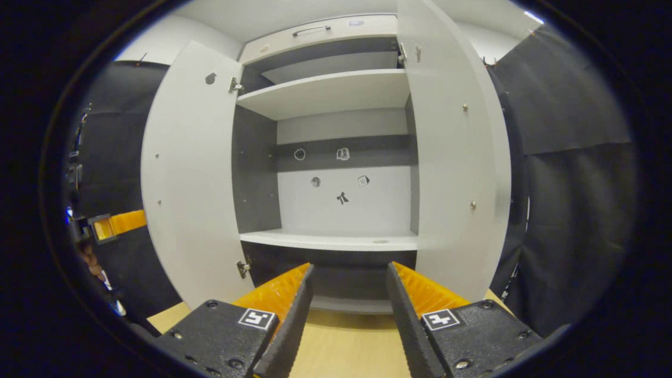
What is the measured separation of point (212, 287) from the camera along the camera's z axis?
0.156 metres

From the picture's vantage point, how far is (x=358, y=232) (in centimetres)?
25.8

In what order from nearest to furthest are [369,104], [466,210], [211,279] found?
1. [466,210]
2. [211,279]
3. [369,104]

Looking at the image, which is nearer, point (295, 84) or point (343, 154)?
point (295, 84)

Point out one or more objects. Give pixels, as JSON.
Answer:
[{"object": "pale wooden floor", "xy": [342, 361]}]

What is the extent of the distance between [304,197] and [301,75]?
21.5 cm

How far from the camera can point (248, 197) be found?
240 millimetres

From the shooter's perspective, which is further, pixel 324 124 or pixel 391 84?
pixel 324 124

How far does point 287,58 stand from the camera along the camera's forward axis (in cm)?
20.1

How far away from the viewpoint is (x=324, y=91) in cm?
19.5

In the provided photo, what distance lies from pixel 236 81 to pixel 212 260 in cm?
25.3

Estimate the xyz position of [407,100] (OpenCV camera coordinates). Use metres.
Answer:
(0.086, -0.127, 0.203)

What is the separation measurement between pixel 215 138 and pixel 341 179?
0.595 ft

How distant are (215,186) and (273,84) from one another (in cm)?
20.6

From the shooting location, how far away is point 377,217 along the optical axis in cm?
26.3

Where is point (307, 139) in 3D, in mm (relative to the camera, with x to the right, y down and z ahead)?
(-45, -87, 282)

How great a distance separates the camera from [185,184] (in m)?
0.148

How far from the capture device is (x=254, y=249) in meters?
0.233
